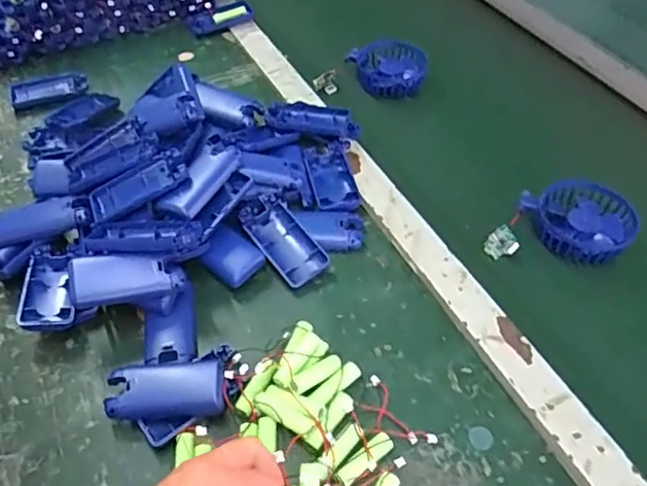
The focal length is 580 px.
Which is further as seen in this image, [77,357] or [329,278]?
[329,278]

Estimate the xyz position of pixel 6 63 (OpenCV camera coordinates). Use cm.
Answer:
(-43.0, -24.4, 76.5)

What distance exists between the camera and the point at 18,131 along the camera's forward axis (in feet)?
2.259

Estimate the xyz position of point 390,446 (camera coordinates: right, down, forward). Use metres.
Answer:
(0.049, 0.151, 0.437)

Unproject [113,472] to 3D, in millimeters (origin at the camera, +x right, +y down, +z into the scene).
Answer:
(-159, 174, 433)

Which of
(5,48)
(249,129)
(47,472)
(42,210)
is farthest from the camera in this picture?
(5,48)

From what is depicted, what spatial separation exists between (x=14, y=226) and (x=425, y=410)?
0.411 metres

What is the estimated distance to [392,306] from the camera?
0.528 meters

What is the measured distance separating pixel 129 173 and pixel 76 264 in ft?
0.361

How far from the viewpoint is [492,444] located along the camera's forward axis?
1.472 feet

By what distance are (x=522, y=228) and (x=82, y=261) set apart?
0.413 meters

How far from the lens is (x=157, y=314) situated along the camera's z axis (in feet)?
1.636

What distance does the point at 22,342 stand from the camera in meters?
0.504

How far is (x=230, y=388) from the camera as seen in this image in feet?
1.509

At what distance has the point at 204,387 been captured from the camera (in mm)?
448

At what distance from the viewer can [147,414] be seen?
0.442 m

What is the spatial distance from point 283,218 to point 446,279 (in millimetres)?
164

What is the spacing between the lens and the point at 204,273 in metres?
0.541

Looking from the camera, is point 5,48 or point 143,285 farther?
point 5,48

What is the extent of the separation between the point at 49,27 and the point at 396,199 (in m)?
0.534

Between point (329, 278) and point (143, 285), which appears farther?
point (329, 278)

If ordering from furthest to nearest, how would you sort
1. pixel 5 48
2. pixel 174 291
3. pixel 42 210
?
pixel 5 48 → pixel 42 210 → pixel 174 291

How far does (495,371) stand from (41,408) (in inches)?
14.71
